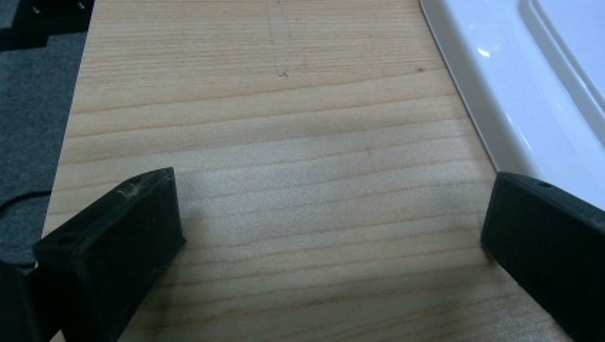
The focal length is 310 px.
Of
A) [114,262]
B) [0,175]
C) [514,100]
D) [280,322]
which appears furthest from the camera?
[0,175]

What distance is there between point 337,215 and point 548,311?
5.5 centimetres

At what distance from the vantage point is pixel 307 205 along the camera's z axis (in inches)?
3.95

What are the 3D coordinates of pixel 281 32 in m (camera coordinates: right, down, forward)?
(-0.009, -0.060, 0.132)

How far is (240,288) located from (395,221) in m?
0.05

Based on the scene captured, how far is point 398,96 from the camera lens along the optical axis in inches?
4.66

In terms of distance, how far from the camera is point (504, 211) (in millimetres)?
75

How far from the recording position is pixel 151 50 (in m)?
0.13

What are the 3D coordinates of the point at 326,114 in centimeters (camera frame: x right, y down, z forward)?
(0.9, -2.1, 11.5)

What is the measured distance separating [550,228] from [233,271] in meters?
0.08

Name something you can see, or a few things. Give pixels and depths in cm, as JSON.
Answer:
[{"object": "lid", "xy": [530, 79], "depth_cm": 11.3}]

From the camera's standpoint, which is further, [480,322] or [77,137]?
[77,137]

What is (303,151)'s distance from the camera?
10.8cm

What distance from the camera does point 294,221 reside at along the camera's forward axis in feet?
0.32

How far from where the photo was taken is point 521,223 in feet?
0.23

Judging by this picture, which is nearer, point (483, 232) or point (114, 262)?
point (114, 262)

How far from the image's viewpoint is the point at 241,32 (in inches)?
5.22

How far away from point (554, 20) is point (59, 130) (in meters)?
1.08
